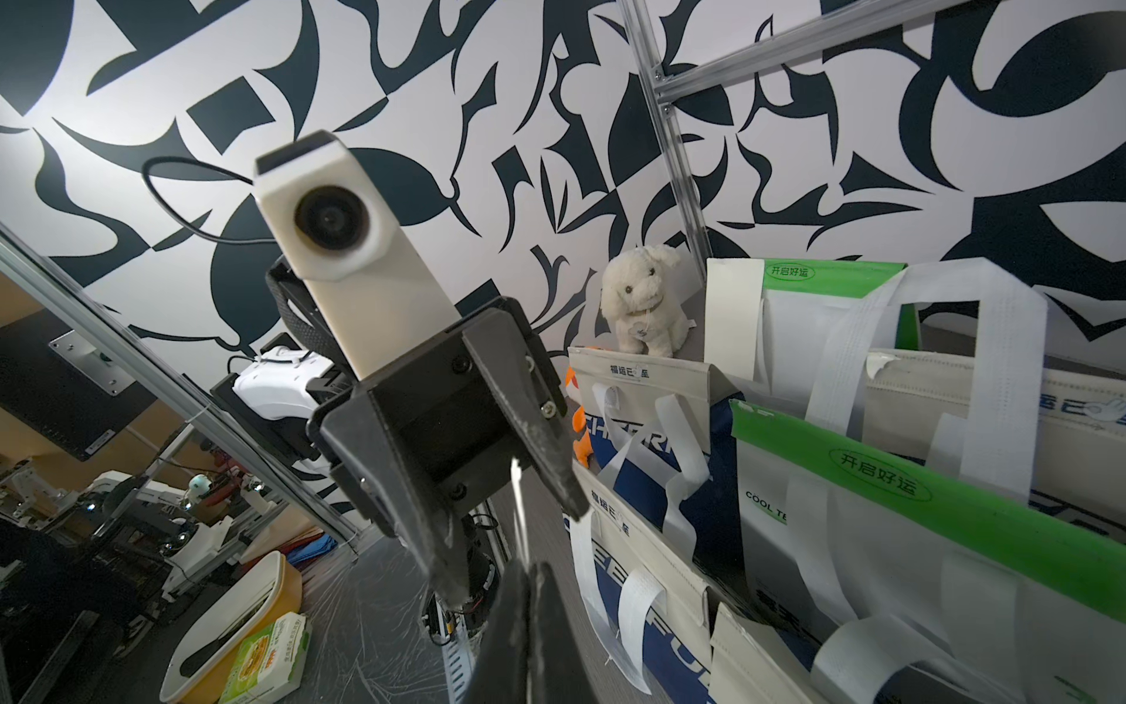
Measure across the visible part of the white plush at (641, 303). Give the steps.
Actual size ~ 14.7 cm
Endpoints: (602, 309), (674, 299)
Apparent size = sqrt((674 - 602)**2 + (309 - 299)**2) = 73 px
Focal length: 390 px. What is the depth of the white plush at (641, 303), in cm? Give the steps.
Depth = focal length * actual size / apparent size = 390 * 14.7 / 73 = 78.5 cm
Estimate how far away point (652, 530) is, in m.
0.28
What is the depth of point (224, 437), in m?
0.72
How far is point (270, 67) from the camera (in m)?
0.59
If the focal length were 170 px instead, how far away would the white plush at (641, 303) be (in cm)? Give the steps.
Depth = focal length * actual size / apparent size = 170 * 14.7 / 73 = 34.2 cm
